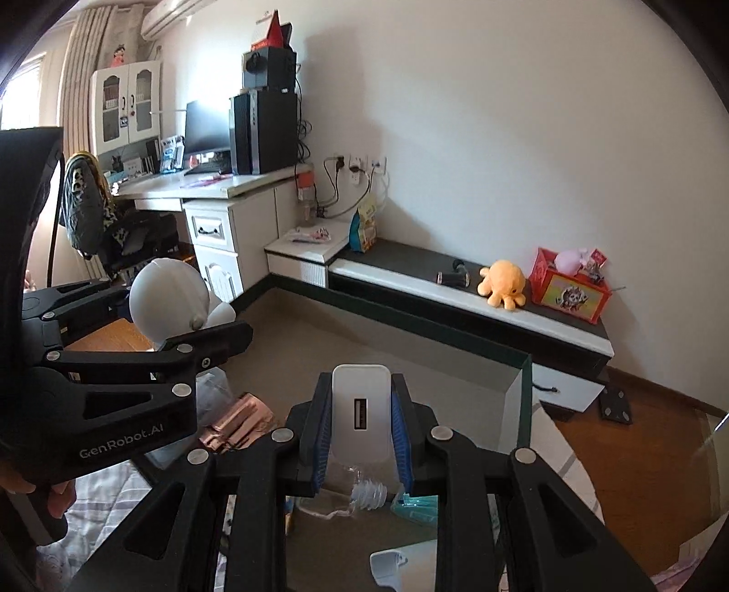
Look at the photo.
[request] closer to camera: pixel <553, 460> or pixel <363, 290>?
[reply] Pixel <553, 460>
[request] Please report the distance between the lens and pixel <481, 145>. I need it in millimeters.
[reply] About 882 mm
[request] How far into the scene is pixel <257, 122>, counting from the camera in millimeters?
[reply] About 840 mm
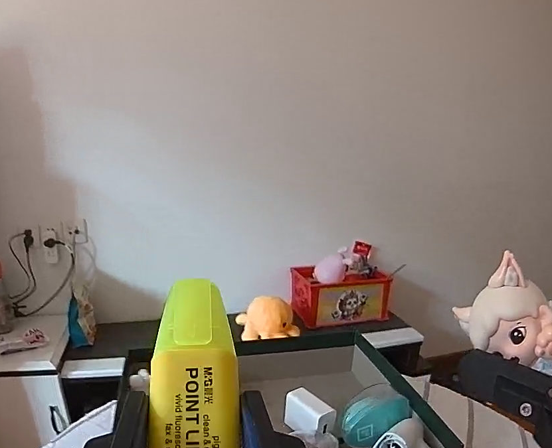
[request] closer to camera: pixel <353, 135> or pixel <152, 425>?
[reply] Pixel <152, 425>
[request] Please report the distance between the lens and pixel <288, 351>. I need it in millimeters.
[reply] About 463 mm
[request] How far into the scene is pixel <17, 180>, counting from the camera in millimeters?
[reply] About 1195 mm
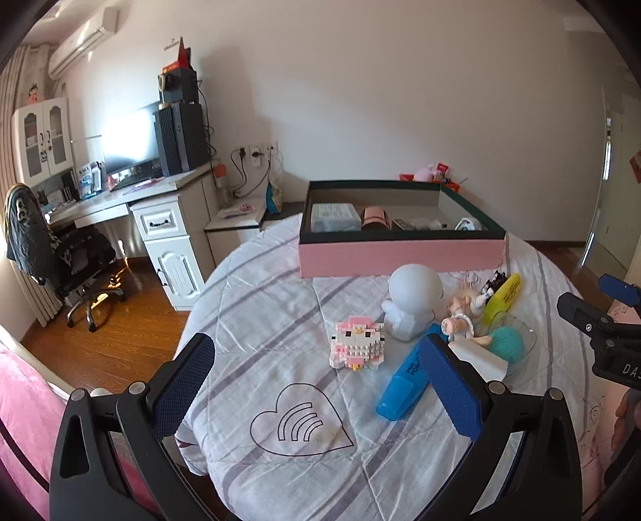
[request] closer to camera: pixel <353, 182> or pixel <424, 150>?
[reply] Pixel <353, 182>
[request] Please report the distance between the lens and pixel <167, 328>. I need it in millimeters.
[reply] About 1149 mm
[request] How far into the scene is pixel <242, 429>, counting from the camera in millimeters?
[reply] About 140 mm
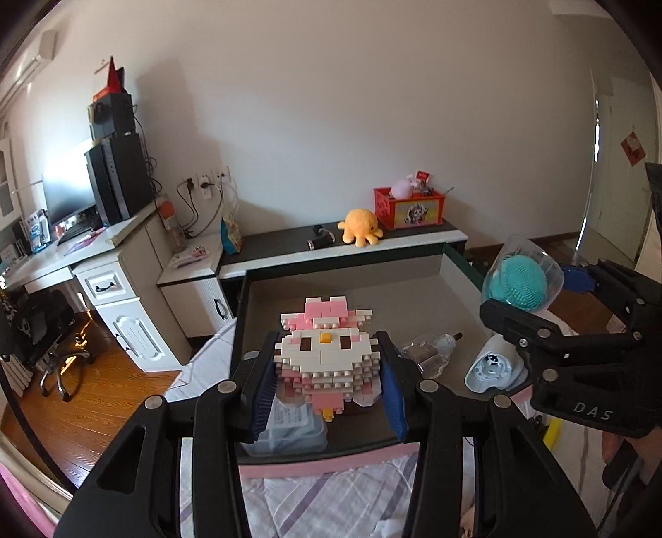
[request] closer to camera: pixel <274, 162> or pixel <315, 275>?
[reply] Pixel <315, 275>
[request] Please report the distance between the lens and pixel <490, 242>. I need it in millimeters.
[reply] About 1644 mm
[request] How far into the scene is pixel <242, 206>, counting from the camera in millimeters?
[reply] About 1215 mm
